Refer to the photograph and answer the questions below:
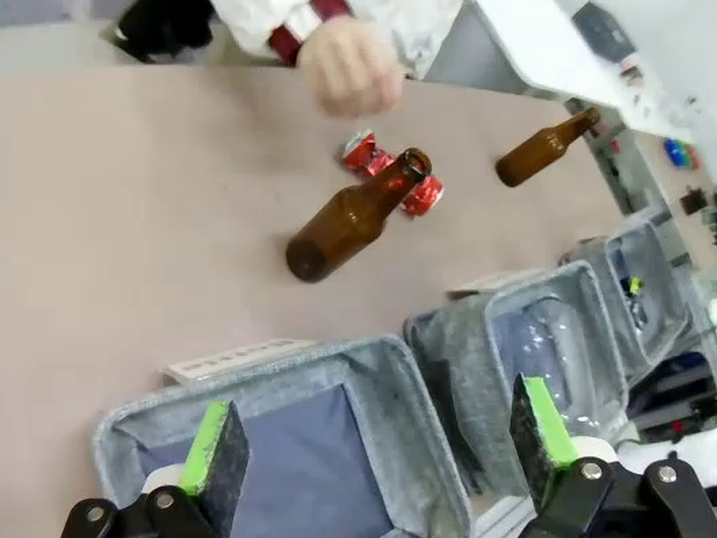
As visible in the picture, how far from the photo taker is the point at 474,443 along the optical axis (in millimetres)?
473

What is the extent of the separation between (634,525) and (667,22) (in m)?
3.80

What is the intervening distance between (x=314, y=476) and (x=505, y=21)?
1216mm

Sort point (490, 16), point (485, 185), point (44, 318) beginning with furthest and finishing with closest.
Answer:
point (490, 16), point (485, 185), point (44, 318)

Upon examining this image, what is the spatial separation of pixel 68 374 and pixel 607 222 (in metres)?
0.99

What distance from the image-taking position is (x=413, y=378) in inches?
17.34

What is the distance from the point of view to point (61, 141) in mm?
407

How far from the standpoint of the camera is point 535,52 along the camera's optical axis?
1185 millimetres

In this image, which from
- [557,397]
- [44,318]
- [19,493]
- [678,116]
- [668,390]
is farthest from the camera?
[678,116]

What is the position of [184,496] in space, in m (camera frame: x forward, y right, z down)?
(0.096, -0.039, 0.050)

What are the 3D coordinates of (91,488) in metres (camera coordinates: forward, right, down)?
(0.320, -0.209, 0.171)

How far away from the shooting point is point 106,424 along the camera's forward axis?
10.80 inches

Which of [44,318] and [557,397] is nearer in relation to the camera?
[44,318]

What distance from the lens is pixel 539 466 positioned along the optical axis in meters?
0.11

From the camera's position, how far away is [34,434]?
31.1cm

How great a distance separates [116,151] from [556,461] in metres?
0.47

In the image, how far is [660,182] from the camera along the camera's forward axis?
171.5cm

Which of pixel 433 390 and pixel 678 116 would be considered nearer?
pixel 433 390

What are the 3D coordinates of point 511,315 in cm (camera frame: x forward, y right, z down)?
(63.5, 20.4, 6.2)

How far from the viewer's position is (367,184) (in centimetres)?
39.2

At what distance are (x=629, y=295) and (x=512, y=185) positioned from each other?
1.017ft

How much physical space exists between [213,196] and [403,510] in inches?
14.38

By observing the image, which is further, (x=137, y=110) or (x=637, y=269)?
(x=637, y=269)
